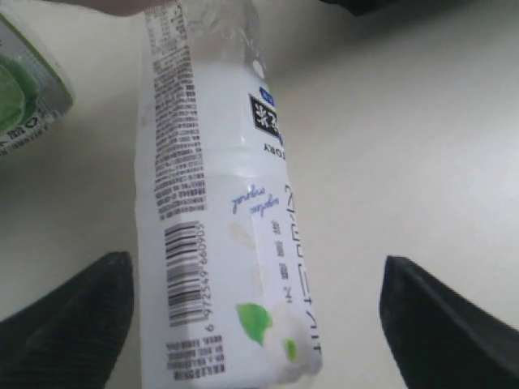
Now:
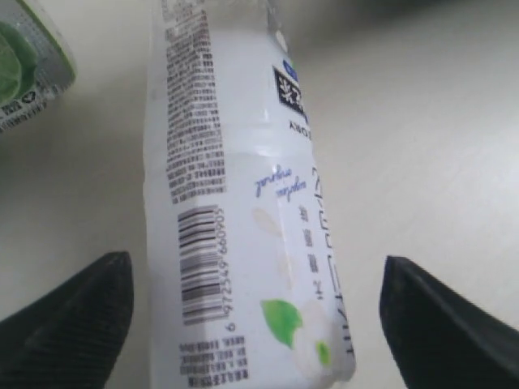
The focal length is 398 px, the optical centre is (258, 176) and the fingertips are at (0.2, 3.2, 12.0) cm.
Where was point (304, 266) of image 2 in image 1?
[275, 273]
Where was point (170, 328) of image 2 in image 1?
[158, 329]
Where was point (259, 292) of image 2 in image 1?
[234, 297]
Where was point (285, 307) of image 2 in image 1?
[256, 310]
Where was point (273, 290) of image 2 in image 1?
[246, 295]
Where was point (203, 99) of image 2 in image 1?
[186, 126]
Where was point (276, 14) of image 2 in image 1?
[254, 44]
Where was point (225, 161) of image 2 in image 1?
[205, 182]
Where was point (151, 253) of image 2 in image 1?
[141, 264]
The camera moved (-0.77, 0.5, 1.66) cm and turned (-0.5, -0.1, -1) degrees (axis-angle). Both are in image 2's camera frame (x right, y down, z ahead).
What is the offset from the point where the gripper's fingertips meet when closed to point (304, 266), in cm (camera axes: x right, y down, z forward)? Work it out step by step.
Match in image 1: (275, 273)
Lens distortion: small
Corrected for the turn = (275, 273) rotated by (0.5, 0.1, 1) degrees = (274, 270)
Shift in x = 274 - 304 = -30 px
Pixels from centre = 274 - 258 = 16 px
Depth = (focal length · move right - pixels from centre · move ahead) / shift = (398 · (-0.77) - 16 · 1.66) / (-30) = (-306.46 - 26.56) / (-30) = -333.02 / (-30) = 11.1 cm
Right of the camera = (x - centre x) · depth / focal length = (304 - 258) · 11.1 / 398 = 1.3 cm
Down from the camera = (y - centre y) · depth / focal length = (266 - 176) · 11.1 / 398 = 2.5 cm
Offset = (right, down, depth) - fingertips = (1.3, 2.5, 11.1) - (0.2, 3.2, 12.0) = (1.1, -0.7, -0.9) cm
Between the fingers? yes
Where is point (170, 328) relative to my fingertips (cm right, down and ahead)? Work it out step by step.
Match in image 1: (158, 329)
Lens distortion: small
Corrected for the turn = (158, 329) rotated by (0.5, 0.1, 1) degrees = (156, 323)
Shift in x = 156 - 170 = -14 px
Pixels from centre = 156 - 258 = -102 px
Depth = (focal length · move right - pixels from centre · move ahead) / shift = (398 · (-0.77) - (-102) · 1.66) / (-14) = (-306.46 - (-169.32)) / (-14) = -137.14 / (-14) = 9.8 cm
Right of the camera = (x - centre x) · depth / focal length = (170 - 258) · 9.8 / 398 = -2.2 cm
Down from the camera = (y - centre y) · depth / focal length = (328 - 176) · 9.8 / 398 = 3.7 cm
Offset = (right, down, depth) - fingertips = (-2.2, 3.7, 9.8) - (0.2, 3.2, 12.0) = (-2.4, 0.5, -2.2) cm
Between the fingers? maybe
